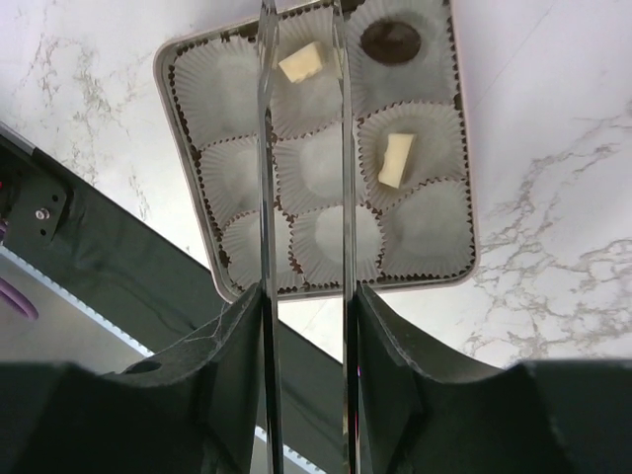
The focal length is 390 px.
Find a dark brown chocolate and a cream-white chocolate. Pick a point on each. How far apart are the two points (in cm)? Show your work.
Dark brown chocolate: at (389, 41), depth ≈ 23.7 cm
Cream-white chocolate: at (400, 142), depth ≈ 25.0 cm
Gap in the image plane ≈ 6.0 cm
Depth gap = 25.0 - 23.7 = 1.3 cm
Distance = √(gap in the image plane² + depth gap²) = √(6.0² + 1.3²) = 6.1 cm
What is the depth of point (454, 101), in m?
0.230
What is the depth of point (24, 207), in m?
0.358
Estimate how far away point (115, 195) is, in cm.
34.3
